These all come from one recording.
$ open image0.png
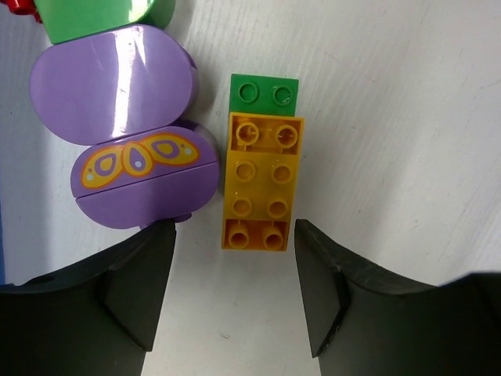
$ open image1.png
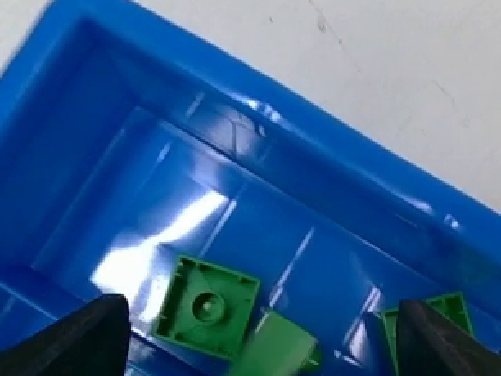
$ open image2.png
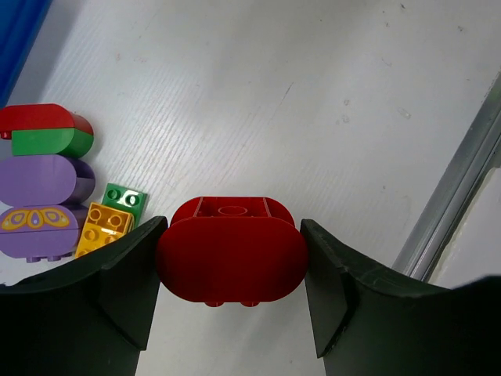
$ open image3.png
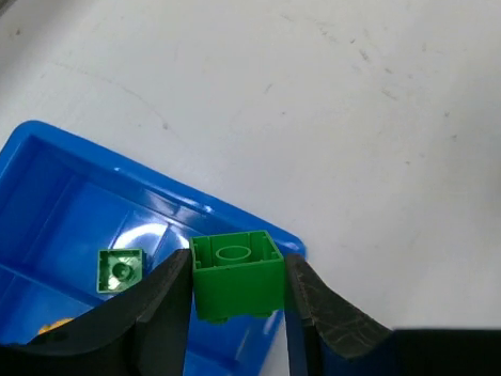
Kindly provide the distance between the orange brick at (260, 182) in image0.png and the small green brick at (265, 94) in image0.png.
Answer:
4.2 cm
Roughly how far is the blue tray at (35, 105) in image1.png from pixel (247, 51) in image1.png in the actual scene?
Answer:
10.9 cm
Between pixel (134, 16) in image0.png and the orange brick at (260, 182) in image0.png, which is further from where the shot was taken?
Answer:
the orange brick at (260, 182) in image0.png
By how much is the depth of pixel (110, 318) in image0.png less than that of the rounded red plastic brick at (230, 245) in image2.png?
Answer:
4.0 cm
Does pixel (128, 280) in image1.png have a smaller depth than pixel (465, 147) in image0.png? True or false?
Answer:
false
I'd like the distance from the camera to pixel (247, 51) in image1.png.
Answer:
27.7 cm
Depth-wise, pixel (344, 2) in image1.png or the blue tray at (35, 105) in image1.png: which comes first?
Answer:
the blue tray at (35, 105) in image1.png
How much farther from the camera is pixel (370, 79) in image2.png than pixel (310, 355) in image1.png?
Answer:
3.8 cm
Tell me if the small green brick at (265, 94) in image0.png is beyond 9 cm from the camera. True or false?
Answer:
true
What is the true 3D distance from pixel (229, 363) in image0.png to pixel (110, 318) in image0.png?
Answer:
15.0 cm
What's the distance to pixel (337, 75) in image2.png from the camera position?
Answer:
26.8 cm
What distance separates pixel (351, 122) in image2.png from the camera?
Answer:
26.8 cm
